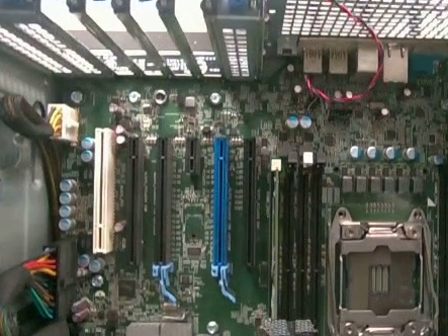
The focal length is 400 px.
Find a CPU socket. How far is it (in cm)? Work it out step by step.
Pixel: (379, 280)
Endpoints: (328, 278), (431, 278)
Span in pixels = 431 - 328 = 103 px
Physical span ≈ 7.7 cm
Distance from the camera = focal length * physical span / span in pixels = 400 * 7.7 / 103 = 29.9 cm
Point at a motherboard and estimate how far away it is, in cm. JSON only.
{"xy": [236, 212], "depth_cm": 29.0}
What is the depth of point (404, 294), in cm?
29.0
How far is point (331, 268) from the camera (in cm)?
28.9
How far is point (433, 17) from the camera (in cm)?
22.9
